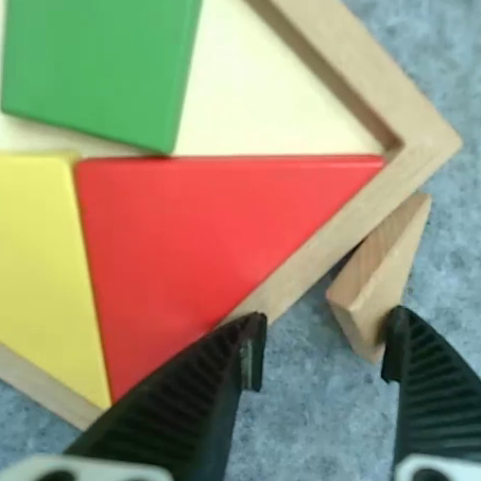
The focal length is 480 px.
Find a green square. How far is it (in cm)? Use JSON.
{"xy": [103, 56], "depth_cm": 9.4}
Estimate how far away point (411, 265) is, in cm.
12.3
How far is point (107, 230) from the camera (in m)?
0.107
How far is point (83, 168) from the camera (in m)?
0.102
